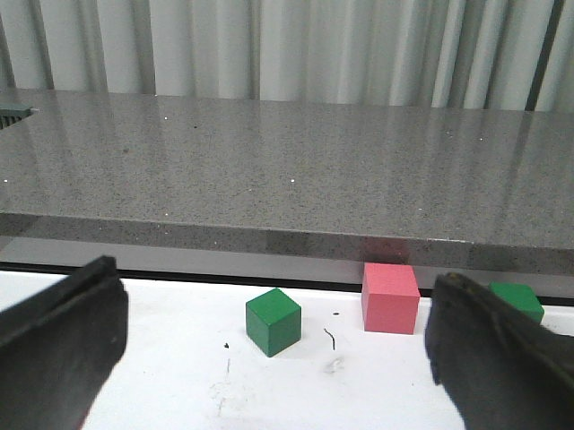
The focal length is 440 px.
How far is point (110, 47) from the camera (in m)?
1.12
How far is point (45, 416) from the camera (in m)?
0.07
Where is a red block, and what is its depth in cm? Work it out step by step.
Location: (389, 296)
Edge pixels: (387, 331), (392, 264)
Span in pixels = √((392 − 387)² + (331 − 264)²) = 67 px
Real span ≈ 8.2 cm
Distance = focal length × real span ÷ span in pixels = 440 × 8.2 ÷ 67 = 53.9 cm
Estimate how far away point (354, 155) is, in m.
0.81
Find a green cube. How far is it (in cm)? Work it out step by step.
Location: (272, 313)
Edge pixels: (259, 296), (288, 345)
Span in pixels = √((288 − 259)² + (345 − 296)²) = 57 px
Real span ≈ 6.6 cm
Distance = focal length × real span ÷ span in pixels = 440 × 6.6 ÷ 57 = 50.9 cm
